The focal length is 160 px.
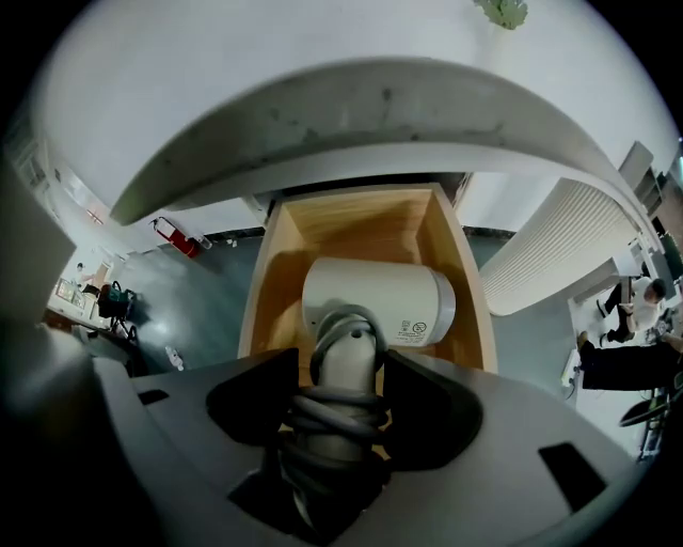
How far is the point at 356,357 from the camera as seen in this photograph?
80 millimetres

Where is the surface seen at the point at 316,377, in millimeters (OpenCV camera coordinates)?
(-14, 61, 84)

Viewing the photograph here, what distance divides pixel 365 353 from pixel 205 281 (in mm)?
1272

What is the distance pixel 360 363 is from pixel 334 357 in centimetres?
1.4

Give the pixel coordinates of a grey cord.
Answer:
(336,422)

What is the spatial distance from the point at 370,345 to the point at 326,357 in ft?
0.09

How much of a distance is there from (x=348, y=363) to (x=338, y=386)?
0.041 feet

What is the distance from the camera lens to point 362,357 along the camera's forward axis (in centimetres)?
8.0

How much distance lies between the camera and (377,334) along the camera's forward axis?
0.09 m

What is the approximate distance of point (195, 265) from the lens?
1.02 m

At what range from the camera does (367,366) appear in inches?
3.09

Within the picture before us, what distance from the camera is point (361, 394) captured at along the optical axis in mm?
65

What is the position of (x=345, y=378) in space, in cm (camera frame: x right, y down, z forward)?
(0.2, 5.4, 7.4)

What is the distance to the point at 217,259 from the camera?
990 millimetres

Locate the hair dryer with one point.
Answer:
(379, 300)

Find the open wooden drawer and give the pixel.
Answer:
[356, 218]

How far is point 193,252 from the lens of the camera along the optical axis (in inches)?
42.10
